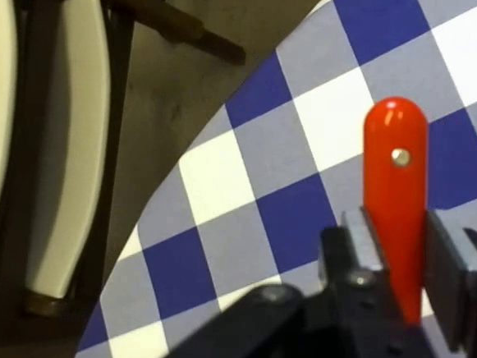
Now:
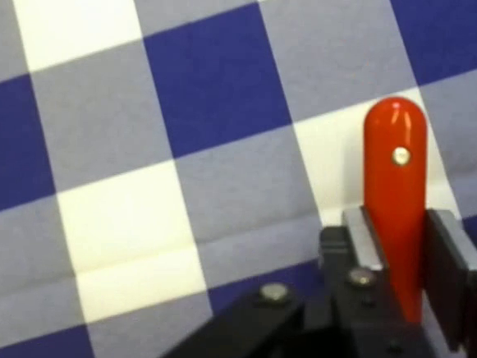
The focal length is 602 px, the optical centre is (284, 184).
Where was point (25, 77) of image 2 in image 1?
[194, 229]
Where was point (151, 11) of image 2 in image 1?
[259, 183]
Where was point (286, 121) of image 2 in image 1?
hidden
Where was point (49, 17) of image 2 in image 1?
[204, 191]
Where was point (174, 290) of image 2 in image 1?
hidden
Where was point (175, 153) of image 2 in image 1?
[280, 269]
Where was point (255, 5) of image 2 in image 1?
[318, 174]
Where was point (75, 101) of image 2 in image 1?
[223, 241]
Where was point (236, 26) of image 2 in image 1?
[308, 188]
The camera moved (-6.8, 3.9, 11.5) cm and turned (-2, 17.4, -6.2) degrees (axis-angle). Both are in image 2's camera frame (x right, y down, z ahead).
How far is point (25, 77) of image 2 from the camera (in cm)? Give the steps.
In image 1: (194, 229)
Lens distortion: small
Corrected for the turn = (194, 229) rotated by (2, -17.4, 6.2) degrees = (-11, 190)
Disparity in y = 190 - 77 = 113 px
Pixels from centre = 190 - 184 = 6 px
Depth = (focal length × move down - pixels from centre × move ahead) / disparity = (602 × 3.9 - 6 × 11.5) / 113 = (2347.8 - 69) / 113 = 2278.8 / 113 = 20.2 cm
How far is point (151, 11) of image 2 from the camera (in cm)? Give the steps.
In image 1: (259, 183)
Lens distortion: small
Corrected for the turn = (259, 183) rotated by (2, -17.4, 6.2) degrees = (69, 148)
Disparity in y = 148 - 11 = 137 px
Pixels from centre = 148 - 184 = -36 px
Depth = (focal length × move down - pixels from centre × move ahead) / disparity = (602 × 3.9 - (-36) × 11.5) / 137 = (2347.8 - (-414)) / 137 = 2761.8 / 137 = 20.2 cm
